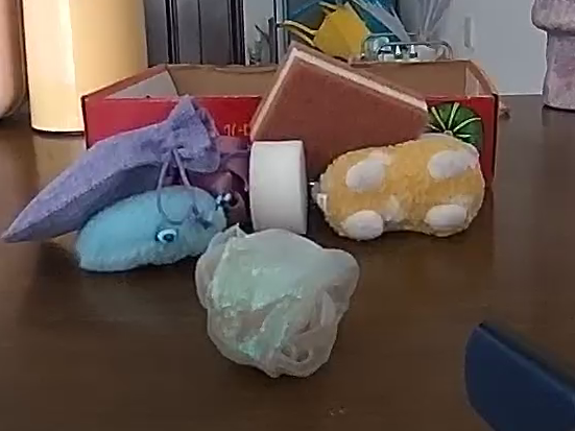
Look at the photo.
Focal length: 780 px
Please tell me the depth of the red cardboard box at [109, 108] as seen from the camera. Approx. 62.1 cm.
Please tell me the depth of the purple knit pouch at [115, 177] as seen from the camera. Approx. 43.4 cm.
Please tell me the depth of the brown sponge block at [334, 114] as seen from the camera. Approx. 48.9 cm.
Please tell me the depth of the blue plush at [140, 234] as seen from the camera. Approx. 42.6 cm.
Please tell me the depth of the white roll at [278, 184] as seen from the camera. Approx. 46.2 cm.
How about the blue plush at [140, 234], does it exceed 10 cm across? Nope.
